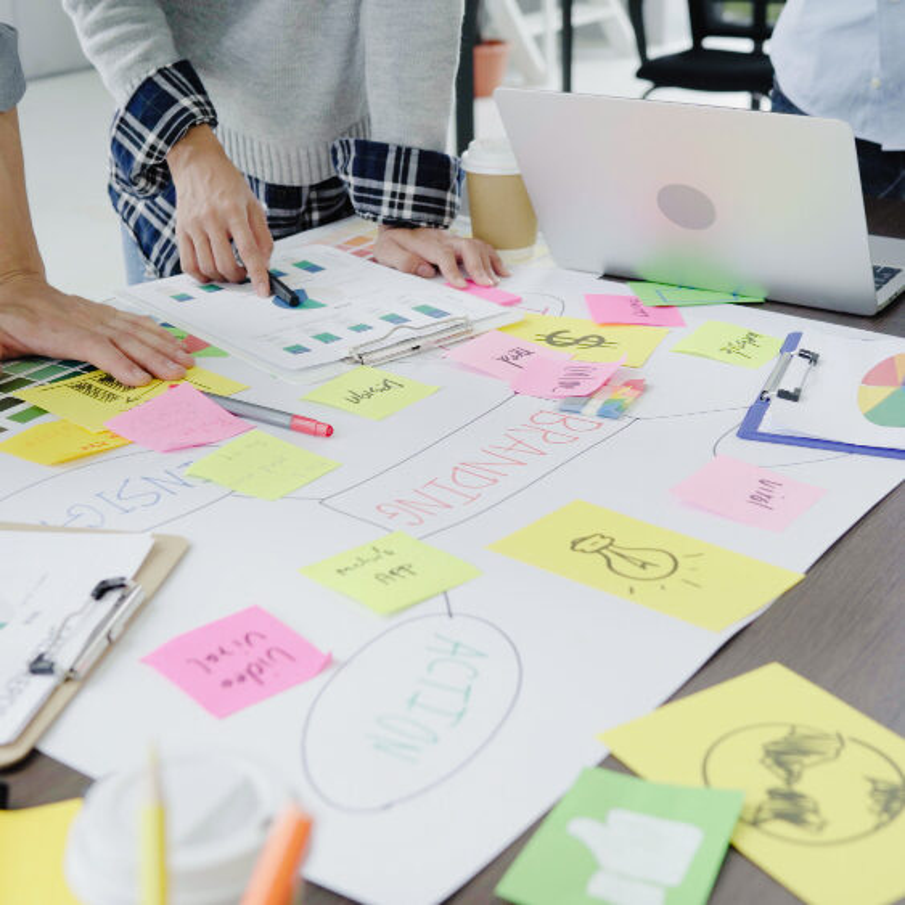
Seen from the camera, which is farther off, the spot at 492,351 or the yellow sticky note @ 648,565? the spot at 492,351
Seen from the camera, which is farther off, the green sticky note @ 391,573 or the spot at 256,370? the spot at 256,370
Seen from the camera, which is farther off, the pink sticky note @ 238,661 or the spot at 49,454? the spot at 49,454
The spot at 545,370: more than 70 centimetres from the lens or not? yep
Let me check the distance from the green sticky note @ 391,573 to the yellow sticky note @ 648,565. 13.8 centimetres
